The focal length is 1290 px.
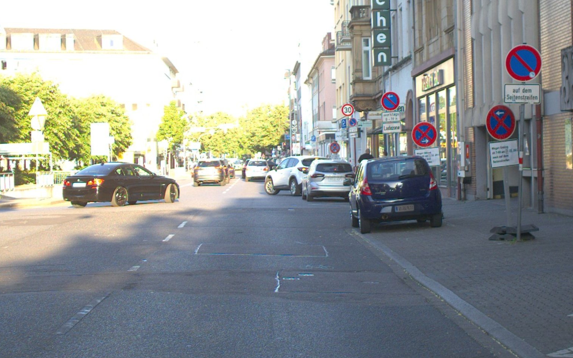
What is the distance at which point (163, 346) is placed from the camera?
10.5 metres

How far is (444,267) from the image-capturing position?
18148 mm

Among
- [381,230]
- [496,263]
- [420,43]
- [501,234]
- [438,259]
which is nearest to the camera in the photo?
[496,263]

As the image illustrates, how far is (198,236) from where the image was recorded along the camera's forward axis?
25.2 meters

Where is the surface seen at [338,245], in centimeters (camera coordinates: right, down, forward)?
(94, 118, 2330)

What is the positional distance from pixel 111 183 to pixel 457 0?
12593 millimetres

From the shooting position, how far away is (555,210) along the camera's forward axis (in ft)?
93.4

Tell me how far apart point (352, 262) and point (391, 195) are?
6637 mm

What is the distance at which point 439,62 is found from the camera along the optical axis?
147ft

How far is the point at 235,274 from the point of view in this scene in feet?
56.0

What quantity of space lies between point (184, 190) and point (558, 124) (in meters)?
19.8

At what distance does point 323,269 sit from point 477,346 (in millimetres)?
7286

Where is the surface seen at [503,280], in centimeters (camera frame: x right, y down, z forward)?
(267, 125, 1597)

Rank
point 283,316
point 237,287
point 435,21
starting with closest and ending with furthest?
point 283,316, point 237,287, point 435,21

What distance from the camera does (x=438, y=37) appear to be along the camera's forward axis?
4594 cm

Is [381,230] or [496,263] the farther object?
[381,230]

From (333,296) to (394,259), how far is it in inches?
230

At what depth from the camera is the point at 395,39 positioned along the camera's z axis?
5508 cm

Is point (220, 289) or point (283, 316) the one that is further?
point (220, 289)

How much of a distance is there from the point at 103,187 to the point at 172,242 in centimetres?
1865

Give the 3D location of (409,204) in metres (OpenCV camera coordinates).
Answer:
(2.46, 0.51, 25.85)

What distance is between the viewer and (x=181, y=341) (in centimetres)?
1082

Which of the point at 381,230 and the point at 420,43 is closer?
the point at 381,230
